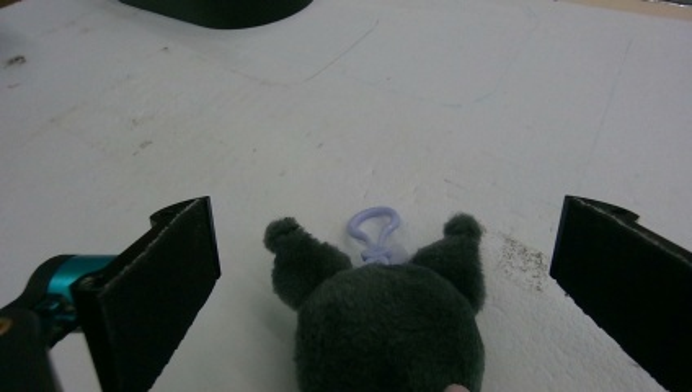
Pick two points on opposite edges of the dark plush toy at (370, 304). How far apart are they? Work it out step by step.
Actual span ≈ 7.2 cm
Endpoints: (290, 306), (481, 302)
Span in pixels = √((481 - 290)² + (306 - 302)²) = 191 px
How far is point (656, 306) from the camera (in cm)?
6.7
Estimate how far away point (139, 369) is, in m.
0.061
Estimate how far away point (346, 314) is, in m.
0.110
